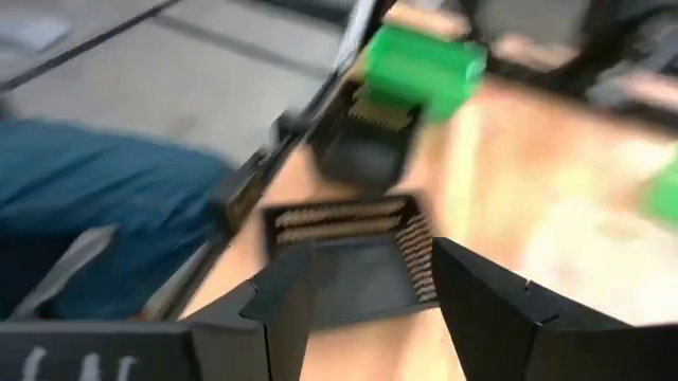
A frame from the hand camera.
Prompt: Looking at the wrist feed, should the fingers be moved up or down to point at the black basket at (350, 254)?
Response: Down

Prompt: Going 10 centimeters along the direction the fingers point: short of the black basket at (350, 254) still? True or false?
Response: True

